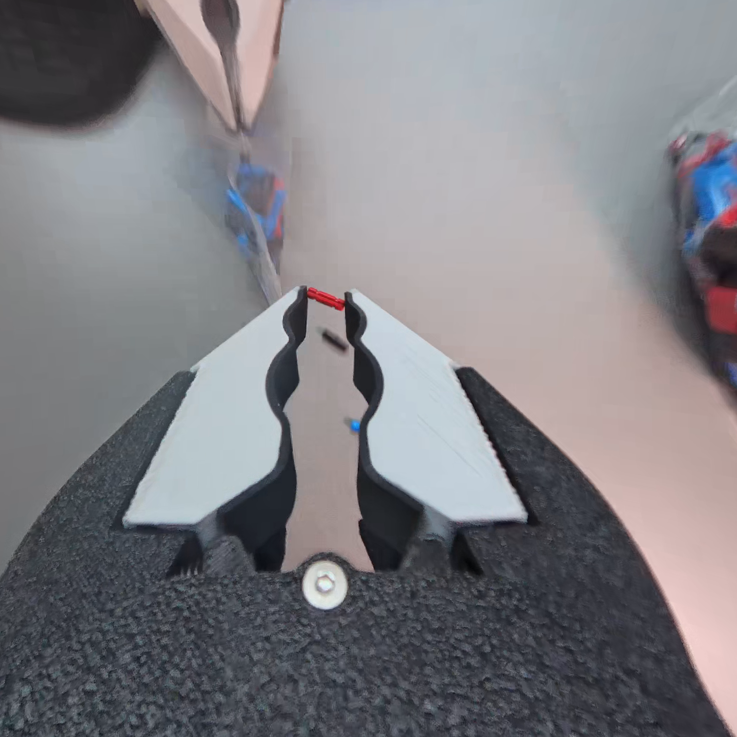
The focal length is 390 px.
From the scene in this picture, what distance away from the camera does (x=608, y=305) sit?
0.242 m

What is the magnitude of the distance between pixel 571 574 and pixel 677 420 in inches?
8.70

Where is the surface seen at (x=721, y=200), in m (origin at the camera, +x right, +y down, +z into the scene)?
(0.175, -0.088, 0.211)

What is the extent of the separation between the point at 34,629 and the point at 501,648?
58 millimetres

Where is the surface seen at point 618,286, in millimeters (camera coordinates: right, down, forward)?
(144, -52, 245)

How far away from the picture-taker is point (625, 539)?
6.9cm

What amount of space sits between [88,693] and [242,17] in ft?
0.650

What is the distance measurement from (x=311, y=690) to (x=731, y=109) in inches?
15.52

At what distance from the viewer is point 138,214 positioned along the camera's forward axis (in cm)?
21.3

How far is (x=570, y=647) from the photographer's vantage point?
53 millimetres

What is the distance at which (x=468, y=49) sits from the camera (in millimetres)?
255

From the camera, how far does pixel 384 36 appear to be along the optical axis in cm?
24.9

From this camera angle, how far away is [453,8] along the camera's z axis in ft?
0.847

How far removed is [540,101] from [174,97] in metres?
0.239

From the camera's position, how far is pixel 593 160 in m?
0.255

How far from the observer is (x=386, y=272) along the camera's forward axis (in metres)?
0.228

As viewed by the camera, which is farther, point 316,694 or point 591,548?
point 591,548

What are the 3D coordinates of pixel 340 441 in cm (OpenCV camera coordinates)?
(-1.7, 3.6, 21.2)

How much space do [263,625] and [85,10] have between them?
339mm
